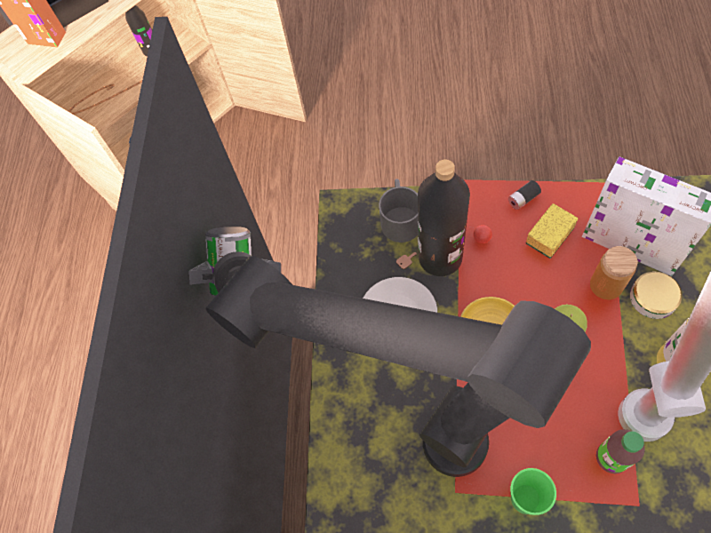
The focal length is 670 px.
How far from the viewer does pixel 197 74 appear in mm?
2470

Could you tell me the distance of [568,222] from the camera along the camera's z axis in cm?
131.6

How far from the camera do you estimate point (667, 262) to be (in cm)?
125.9

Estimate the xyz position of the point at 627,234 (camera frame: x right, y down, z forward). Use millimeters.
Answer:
(506, -59, 1258)

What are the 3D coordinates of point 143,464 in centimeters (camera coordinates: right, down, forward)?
(-28.3, 26.4, 90.0)

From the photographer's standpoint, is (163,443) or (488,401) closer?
(488,401)

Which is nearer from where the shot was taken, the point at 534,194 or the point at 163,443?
the point at 163,443

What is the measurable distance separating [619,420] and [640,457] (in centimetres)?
11.8

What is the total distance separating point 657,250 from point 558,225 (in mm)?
183

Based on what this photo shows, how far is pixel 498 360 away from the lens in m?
0.645

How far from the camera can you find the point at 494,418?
799mm

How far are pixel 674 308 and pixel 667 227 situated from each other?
0.157 meters

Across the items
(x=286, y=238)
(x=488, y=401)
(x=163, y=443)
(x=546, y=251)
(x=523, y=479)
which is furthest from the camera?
(x=286, y=238)

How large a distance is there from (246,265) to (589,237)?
740 mm

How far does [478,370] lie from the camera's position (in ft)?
2.147

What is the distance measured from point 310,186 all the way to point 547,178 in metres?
0.777

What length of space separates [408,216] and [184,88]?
0.521 meters

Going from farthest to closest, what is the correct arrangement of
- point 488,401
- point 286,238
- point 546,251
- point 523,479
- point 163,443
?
point 286,238
point 546,251
point 523,479
point 163,443
point 488,401

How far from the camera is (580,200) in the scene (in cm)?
138.0

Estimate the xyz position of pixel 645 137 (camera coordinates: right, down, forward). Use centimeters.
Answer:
(95.8, -42.7, 222.7)

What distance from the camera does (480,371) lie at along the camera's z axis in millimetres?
651

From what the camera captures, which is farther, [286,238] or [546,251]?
[286,238]

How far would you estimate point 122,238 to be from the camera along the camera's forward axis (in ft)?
2.840
